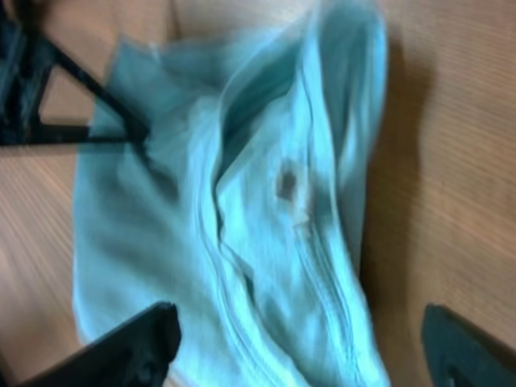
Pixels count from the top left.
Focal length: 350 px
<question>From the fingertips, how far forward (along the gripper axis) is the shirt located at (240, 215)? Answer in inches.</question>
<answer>3.3 inches</answer>
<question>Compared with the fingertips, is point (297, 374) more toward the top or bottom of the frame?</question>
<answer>bottom</answer>
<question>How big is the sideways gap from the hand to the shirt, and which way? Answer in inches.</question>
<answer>1.2 inches to the left</answer>
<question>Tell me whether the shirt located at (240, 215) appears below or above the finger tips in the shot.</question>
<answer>above</answer>
